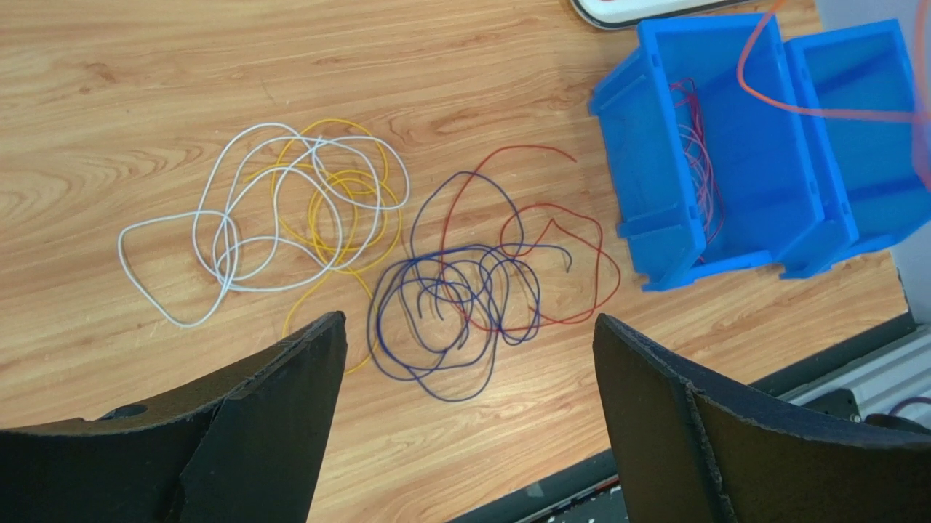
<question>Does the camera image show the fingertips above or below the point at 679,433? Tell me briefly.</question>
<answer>The fingertips appear above the point at 679,433 in the camera image.</answer>
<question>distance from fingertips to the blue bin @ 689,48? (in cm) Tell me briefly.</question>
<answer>Looks like 42.9 cm.</answer>
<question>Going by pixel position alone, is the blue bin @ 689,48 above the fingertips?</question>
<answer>Yes.</answer>
